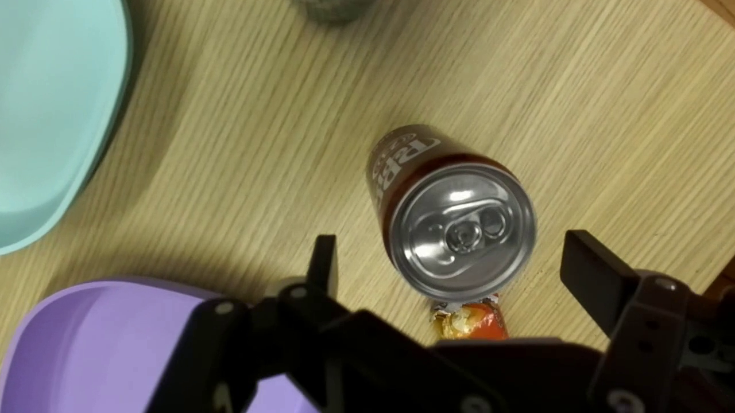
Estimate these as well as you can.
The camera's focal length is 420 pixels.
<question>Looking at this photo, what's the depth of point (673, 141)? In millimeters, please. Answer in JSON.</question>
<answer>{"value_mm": 264}</answer>
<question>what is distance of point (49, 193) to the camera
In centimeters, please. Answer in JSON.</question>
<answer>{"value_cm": 24.4}</answer>
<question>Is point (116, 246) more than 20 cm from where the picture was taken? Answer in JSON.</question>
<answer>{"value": true}</answer>
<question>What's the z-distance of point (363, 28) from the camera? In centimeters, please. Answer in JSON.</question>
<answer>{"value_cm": 23.4}</answer>
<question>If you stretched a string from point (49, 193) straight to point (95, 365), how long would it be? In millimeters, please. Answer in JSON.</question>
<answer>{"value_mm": 118}</answer>
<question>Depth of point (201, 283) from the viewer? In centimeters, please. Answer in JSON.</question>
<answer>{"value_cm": 27.1}</answer>
